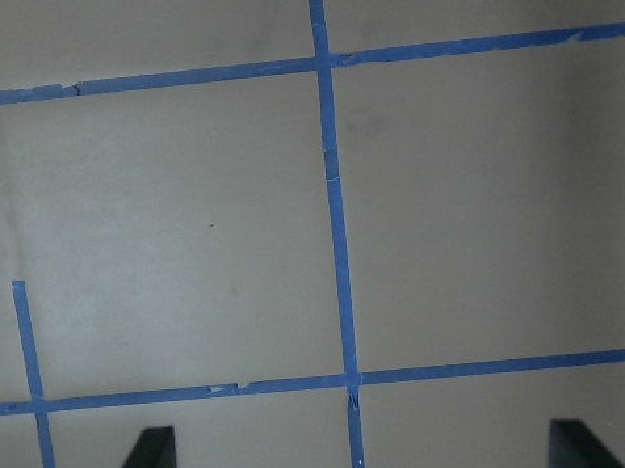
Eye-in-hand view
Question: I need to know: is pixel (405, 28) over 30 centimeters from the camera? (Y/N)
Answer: Y.

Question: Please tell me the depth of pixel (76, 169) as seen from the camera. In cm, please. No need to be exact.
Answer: Approx. 45 centimeters.

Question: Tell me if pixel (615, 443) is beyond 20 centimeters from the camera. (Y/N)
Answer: Y.

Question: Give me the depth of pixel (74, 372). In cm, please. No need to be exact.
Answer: Approx. 48 centimeters.

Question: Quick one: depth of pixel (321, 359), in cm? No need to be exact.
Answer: Approx. 47 centimeters.

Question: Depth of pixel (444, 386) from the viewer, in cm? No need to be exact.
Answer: Approx. 48 centimeters.

